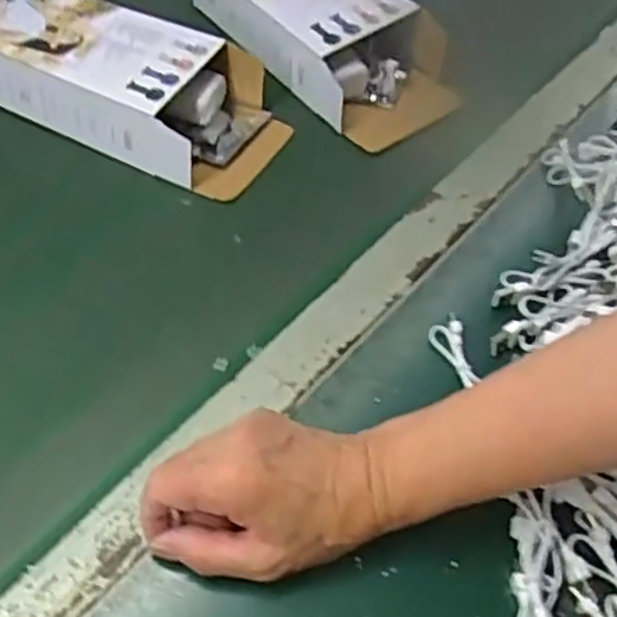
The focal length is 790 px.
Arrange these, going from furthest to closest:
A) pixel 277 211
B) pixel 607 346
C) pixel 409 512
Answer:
pixel 277 211
pixel 409 512
pixel 607 346

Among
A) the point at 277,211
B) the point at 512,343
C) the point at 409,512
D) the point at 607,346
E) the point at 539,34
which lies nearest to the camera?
the point at 607,346

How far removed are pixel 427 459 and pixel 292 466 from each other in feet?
0.207

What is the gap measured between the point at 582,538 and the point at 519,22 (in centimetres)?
76.6

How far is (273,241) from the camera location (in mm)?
547

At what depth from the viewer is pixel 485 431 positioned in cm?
34.8

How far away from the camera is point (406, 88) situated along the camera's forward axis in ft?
2.032

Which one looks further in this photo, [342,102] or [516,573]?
[342,102]

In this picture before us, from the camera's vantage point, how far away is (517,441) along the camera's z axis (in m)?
0.344

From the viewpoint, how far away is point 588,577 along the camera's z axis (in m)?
0.384

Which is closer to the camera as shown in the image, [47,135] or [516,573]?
[516,573]

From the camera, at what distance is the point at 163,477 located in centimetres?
37.1

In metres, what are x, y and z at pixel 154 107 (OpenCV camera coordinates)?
(-0.107, -0.140, 0.551)

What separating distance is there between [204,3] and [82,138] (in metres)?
0.178

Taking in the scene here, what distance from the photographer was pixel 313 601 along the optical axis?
38.3 cm

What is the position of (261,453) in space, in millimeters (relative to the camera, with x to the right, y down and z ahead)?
(-22, 69, 371)

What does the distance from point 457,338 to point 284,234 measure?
0.150 m

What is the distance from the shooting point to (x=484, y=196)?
55.4cm

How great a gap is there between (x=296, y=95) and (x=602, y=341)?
36.4cm

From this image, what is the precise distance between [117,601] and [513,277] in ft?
0.977

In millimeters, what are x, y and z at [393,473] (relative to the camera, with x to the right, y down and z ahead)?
(40, 77, 369)

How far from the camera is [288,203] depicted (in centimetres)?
56.0
